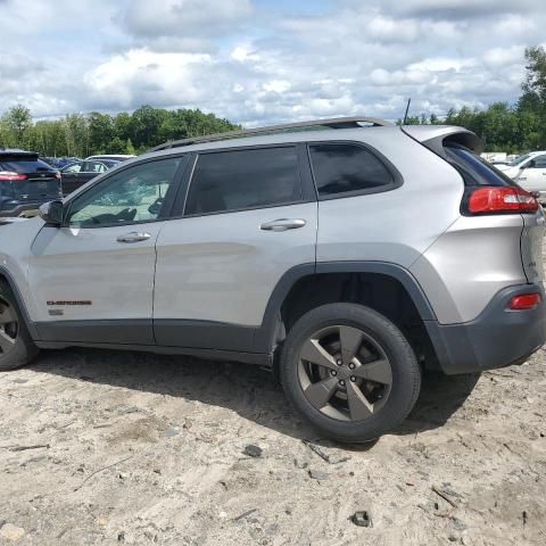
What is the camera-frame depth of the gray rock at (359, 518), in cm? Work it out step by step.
Edges: (349, 518), (370, 519)
Physical span across the view ≈ 9.9 cm
Apparent span = √((370 - 349)² + (519 - 518)²) = 21 px
Focal length ≈ 640 px
Depth = focal length × physical span / apparent span = 640 × 9.9 / 21 = 301.7 cm
